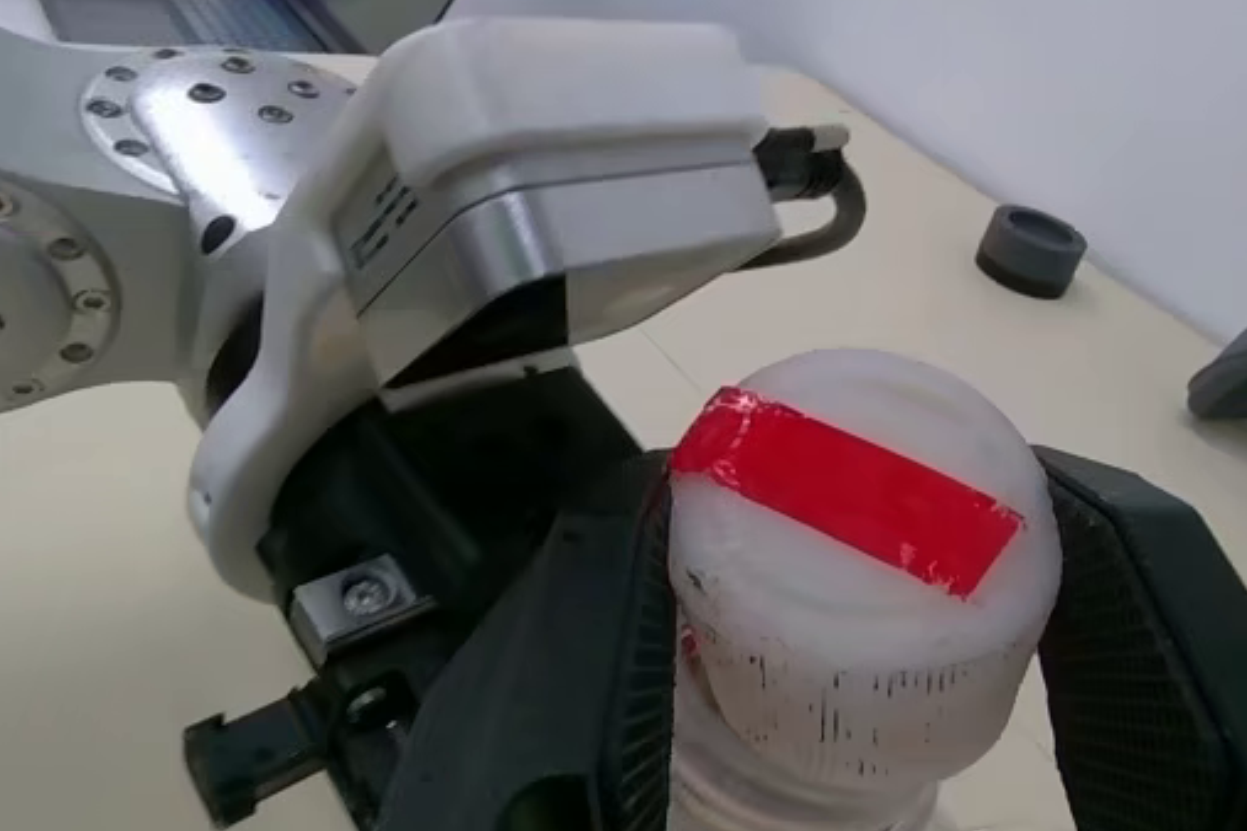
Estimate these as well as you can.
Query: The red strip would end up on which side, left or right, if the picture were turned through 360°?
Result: right
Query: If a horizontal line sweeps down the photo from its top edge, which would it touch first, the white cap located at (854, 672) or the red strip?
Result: the red strip
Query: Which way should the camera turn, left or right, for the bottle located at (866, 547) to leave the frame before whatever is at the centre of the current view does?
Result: left
